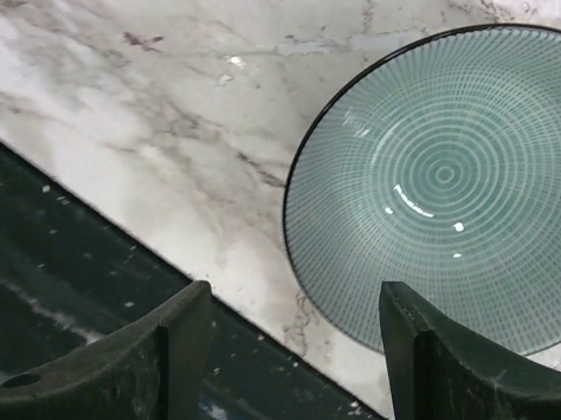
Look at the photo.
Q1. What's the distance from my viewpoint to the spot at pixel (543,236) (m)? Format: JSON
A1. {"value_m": 0.154}

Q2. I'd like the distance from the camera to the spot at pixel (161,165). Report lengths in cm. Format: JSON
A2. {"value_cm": 20.1}

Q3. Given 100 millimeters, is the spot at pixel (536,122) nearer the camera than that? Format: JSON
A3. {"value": false}

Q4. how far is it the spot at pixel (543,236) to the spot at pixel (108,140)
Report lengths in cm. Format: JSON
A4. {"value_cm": 17.3}

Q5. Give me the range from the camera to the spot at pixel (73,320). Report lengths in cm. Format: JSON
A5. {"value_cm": 24.5}

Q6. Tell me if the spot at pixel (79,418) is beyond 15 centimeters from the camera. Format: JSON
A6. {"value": false}

